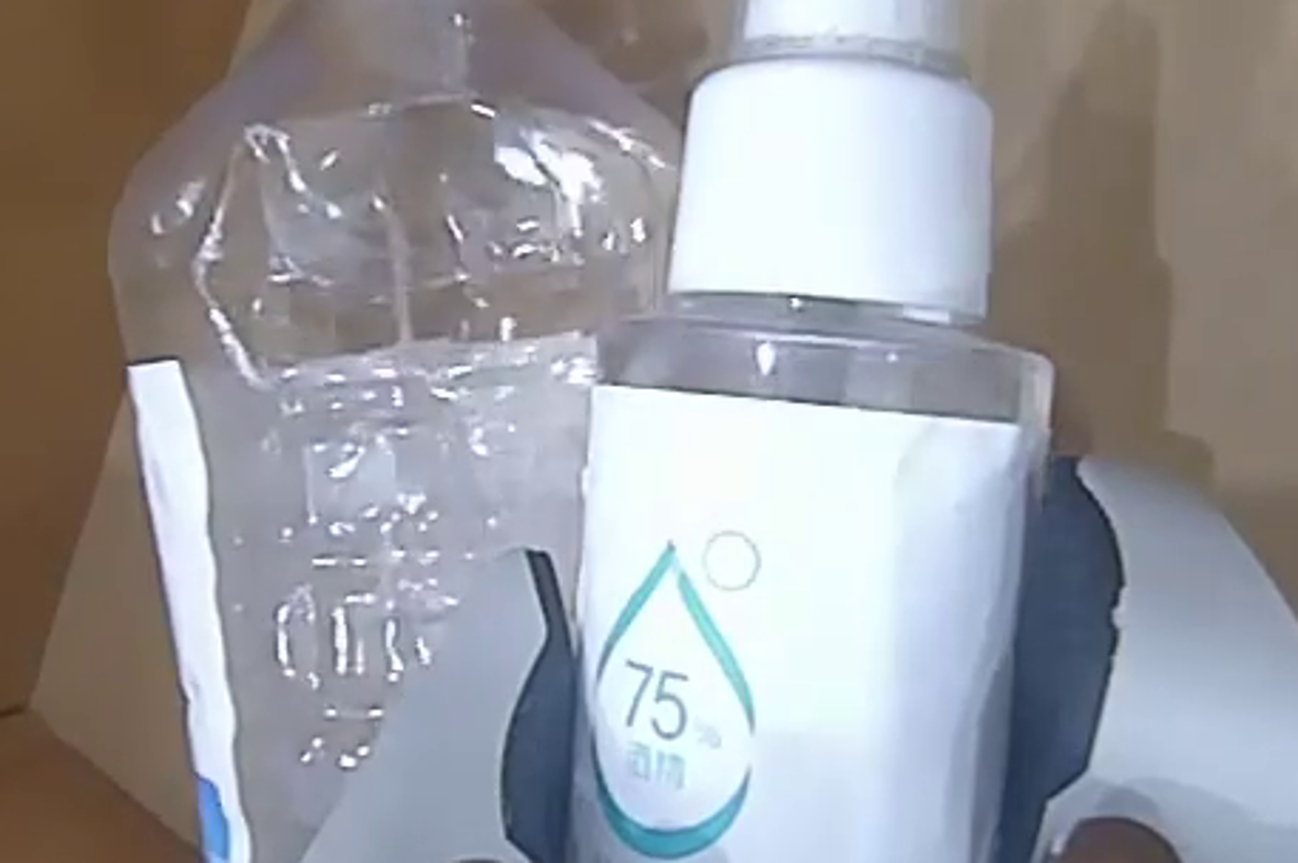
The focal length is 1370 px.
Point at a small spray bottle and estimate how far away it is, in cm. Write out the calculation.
Location: (813, 452)
Opposite edges: (584, 568), (1013, 614)
Span in pixels = sqrt((1013 - 584)^2 + (614 - 568)^2) = 431 px
True span: about 3.4 cm
Depth = focal length * true span / span in pixels = 1370 * 3.4 / 431 = 10.8 cm
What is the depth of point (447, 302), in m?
0.13
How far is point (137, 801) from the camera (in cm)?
23.4
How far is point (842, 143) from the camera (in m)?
0.10
